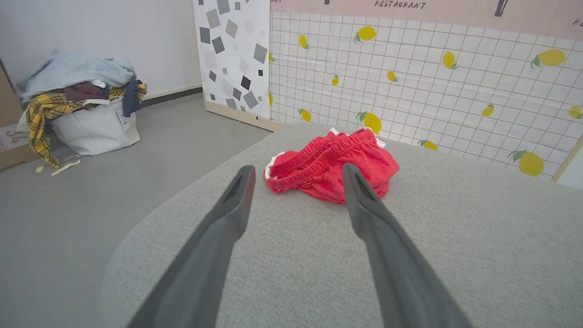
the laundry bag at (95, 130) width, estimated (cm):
21
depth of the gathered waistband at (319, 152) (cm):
32
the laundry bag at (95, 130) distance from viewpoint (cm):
103
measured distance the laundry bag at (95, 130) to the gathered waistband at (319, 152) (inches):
47
